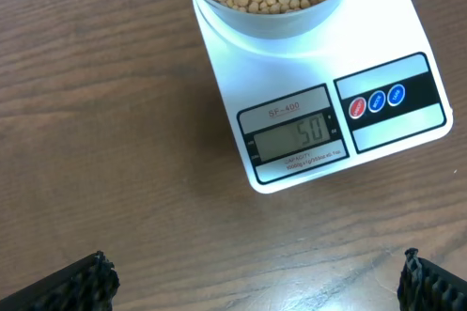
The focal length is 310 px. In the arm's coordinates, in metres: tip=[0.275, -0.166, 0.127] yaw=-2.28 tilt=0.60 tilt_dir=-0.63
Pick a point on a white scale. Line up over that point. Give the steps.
White scale: at (334, 94)
Where the gripper would land: (266, 239)
Gap right in the picture ~ 0.048 m
Gap up in the picture ~ 0.103 m
Picture right, in the arm's axes = (cos(yaw), sin(yaw)) = (cos(-2.28), sin(-2.28)) = (-0.651, -0.759)
Picture up, in the arm's axes = (-sin(yaw), cos(yaw)) = (0.759, -0.651)
Move = gap right * picture right + gap up * picture up = 0.048 * (-0.651, -0.759) + 0.103 * (0.759, -0.651) = (0.047, -0.103) m
Target = tip + move = (0.275, -0.166) + (0.047, -0.103) = (0.322, -0.269) m
Distance to move = sqrt(0.047**2 + (-0.103)**2) = 0.113 m
Lined up to begin with (within 0.02 m)? 0.113 >= 0.02, so no
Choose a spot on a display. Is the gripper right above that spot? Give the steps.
Display: at (303, 133)
Where the gripper would land: (266, 239)
Gap right in the picture ~ 0.026 m
Gap up in the picture ~ 0.075 m
Picture right, in the arm's axes = (cos(yaw), sin(yaw)) = (cos(-2.28), sin(-2.28)) = (-0.651, -0.759)
Picture up, in the arm's axes = (-sin(yaw), cos(yaw)) = (0.759, -0.651)
Move = gap right * picture right + gap up * picture up = 0.026 * (-0.651, -0.759) + 0.075 * (0.759, -0.651) = (0.040, -0.069) m
Target = tip + move = (0.275, -0.166) + (0.040, -0.069) = (0.315, -0.235) m
Distance to move = sqrt(0.040**2 + (-0.069)**2) = 0.080 m
Lined up (within 0.02 m)? 0.080 >= 0.02, so no
